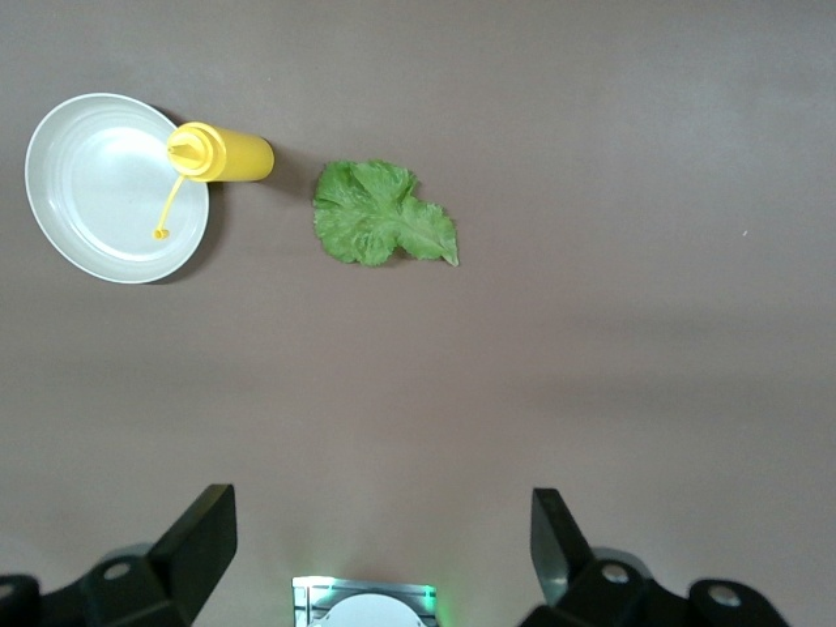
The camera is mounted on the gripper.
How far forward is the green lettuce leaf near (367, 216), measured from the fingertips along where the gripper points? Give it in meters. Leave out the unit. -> 0.400
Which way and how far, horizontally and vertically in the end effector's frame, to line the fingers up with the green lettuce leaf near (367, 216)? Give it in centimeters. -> left 4.3 and up 12.2
